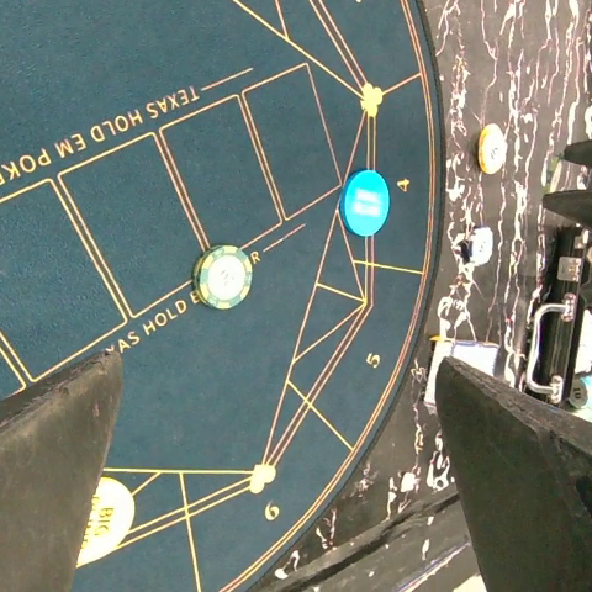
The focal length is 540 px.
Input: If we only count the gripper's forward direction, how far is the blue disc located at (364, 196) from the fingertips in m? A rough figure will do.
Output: around 0.24 meters
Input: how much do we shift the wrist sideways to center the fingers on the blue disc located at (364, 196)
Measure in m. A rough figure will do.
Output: right by 0.06 meters
